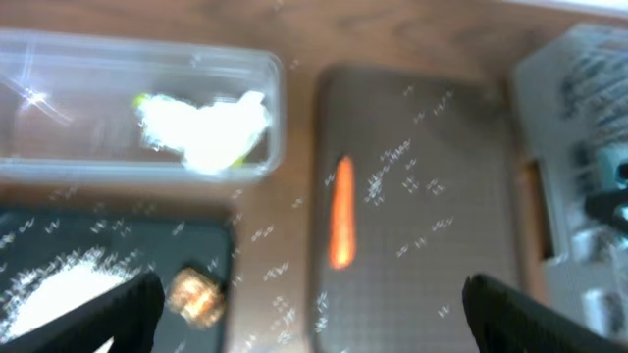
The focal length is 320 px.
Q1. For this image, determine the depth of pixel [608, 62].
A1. ~50.8 cm

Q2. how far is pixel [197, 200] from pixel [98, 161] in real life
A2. ~12.4 cm

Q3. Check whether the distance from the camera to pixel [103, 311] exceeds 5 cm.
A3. Yep

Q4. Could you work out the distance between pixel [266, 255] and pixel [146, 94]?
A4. ~25.0 cm

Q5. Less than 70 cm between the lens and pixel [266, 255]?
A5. Yep

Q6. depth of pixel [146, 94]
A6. ~39.7 cm

